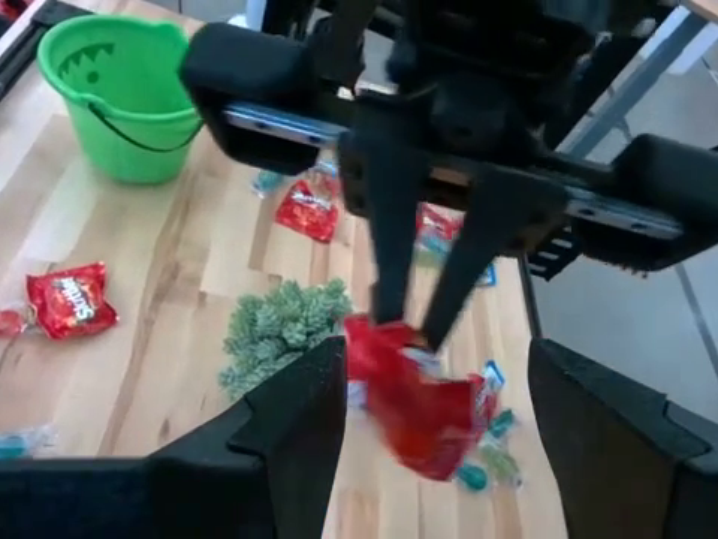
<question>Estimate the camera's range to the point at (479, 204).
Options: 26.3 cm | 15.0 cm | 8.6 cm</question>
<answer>15.0 cm</answer>
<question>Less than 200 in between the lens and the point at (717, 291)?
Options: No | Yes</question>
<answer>Yes</answer>
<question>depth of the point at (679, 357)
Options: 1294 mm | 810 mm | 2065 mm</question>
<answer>2065 mm</answer>
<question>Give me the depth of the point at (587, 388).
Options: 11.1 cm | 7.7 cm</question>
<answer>7.7 cm</answer>
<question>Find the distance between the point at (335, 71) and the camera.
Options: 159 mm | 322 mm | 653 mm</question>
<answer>653 mm</answer>
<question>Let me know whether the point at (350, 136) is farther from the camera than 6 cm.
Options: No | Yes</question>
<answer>Yes</answer>
